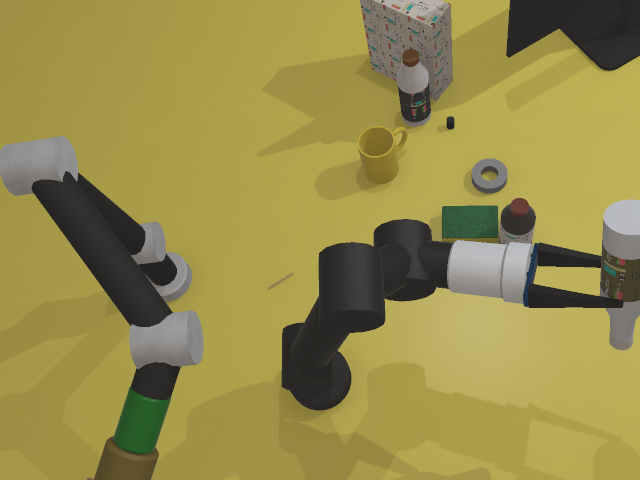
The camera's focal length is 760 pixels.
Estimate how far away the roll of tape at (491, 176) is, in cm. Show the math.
Real size ~ 6.4 cm
Edge pixels: (472, 176), (507, 176)
Size in the image = 507 - 472 = 35 px
Distance from the camera = focal length * real size / size in the image = 760 * 6.4 / 35 = 139.0 cm
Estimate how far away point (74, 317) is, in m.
1.46
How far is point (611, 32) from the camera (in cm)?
152.5
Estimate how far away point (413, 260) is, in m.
1.02
